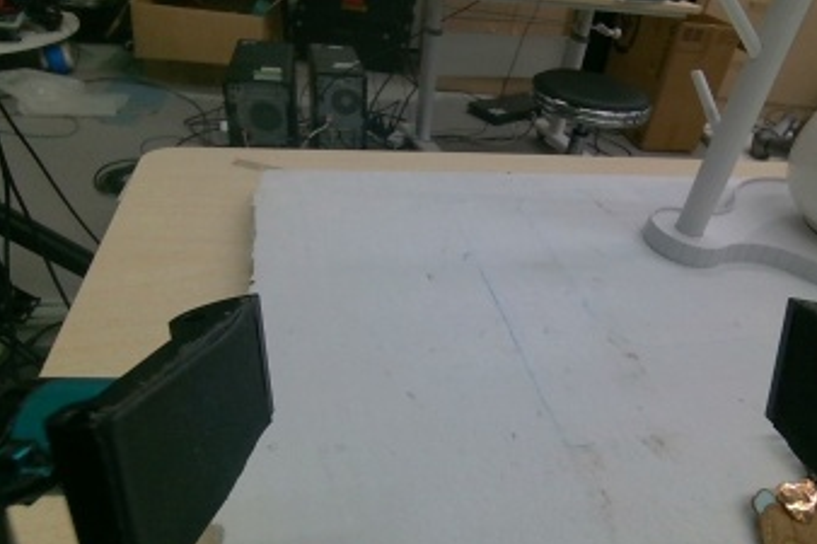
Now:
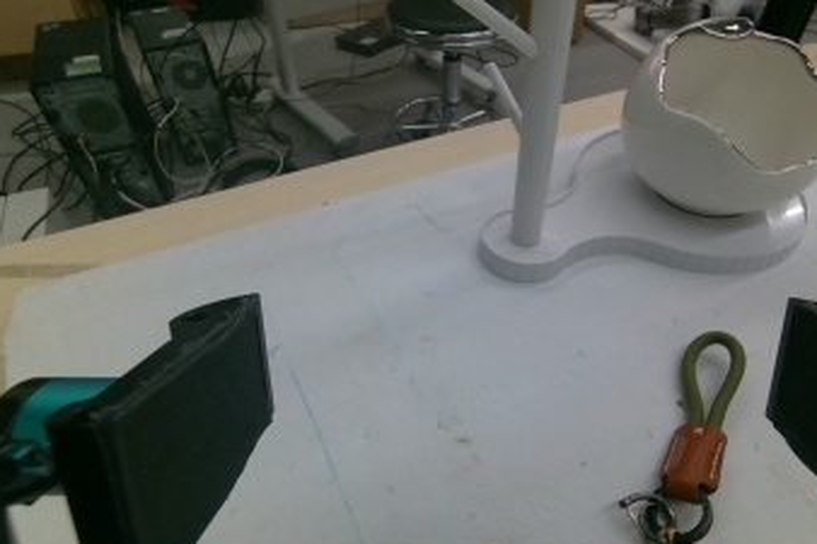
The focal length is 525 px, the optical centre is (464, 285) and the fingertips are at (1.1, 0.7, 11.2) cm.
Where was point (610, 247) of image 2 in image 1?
[765, 257]
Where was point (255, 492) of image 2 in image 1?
[451, 341]
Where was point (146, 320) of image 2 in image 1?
[365, 211]
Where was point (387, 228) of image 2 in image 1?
[562, 200]
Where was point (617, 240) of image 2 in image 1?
[774, 251]
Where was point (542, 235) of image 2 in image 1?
[705, 232]
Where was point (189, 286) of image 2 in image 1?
[398, 198]
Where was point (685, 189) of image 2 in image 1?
out of view
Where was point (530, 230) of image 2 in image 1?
[697, 224]
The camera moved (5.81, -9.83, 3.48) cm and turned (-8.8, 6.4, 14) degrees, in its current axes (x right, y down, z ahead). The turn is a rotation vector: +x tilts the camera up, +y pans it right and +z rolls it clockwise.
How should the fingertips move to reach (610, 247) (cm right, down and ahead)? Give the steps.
Match in image 1: (765, 257)
Lens distortion: small
With the camera's turn undone = (765, 257) rotated by (8.8, -6.4, -14) degrees = (675, 115)
Disparity in y = 115 - 247 = -132 px
Pixels from centre = 115 - 285 = -170 px
Depth = (focal length * move down - pixels from centre * move ahead) / disparity = (525 * (-9.83) - (-170) * 3.48) / (-132) = (-5160.75 - (-591.6)) / (-132) = -4569.15 / (-132) = 34.6 cm
Right of the camera = (x - centre x) * depth / focal length = (610 - 464) * 34.6 / 525 = 9.6 cm
Down from the camera = (y - centre y) * depth / focal length = (247 - 285) * 34.6 / 525 = -2.5 cm
Offset = (right, down, depth) - fingertips = (9.6, -2.5, 34.6) - (1.1, 0.7, 11.2) = (8.5, -3.2, 23.4) cm
Between the fingers? no
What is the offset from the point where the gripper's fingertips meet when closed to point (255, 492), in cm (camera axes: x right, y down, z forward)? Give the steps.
Match in image 1: (451, 341)
Lens distortion: small
With the camera's turn undone = (451, 341) rotated by (8.8, -6.4, -14) degrees = (397, 270)
Disparity in y = 270 - 492 = -222 px
Pixels from centre = 270 - 285 = -15 px
Depth = (focal length * move down - pixels from centre * move ahead) / disparity = (525 * (-9.83) - (-15) * 3.48) / (-222) = (-5160.75 - (-52.2)) / (-222) = -5108.55 / (-222) = 23.0 cm
Right of the camera = (x - centre x) * depth / focal length = (255 - 464) * 23.0 / 525 = -9.2 cm
Down from the camera = (y - centre y) * depth / focal length = (492 - 285) * 23.0 / 525 = 9.1 cm
Offset = (right, down, depth) - fingertips = (-9.2, 9.1, 23.0) - (1.1, 0.7, 11.2) = (-10.3, 8.4, 11.8) cm
Between the fingers? no
